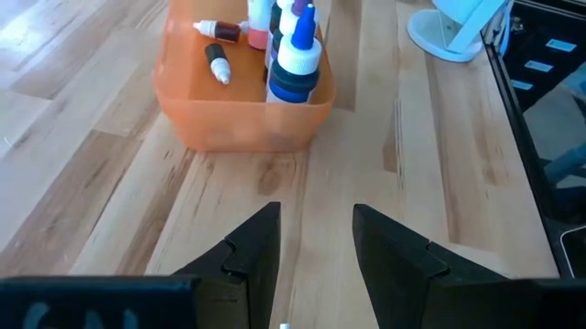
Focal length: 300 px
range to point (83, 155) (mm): 228
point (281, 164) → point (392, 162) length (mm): 105
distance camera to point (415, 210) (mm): 253
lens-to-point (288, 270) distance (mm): 208
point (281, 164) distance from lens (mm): 255
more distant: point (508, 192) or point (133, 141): point (508, 192)
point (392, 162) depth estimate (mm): 277
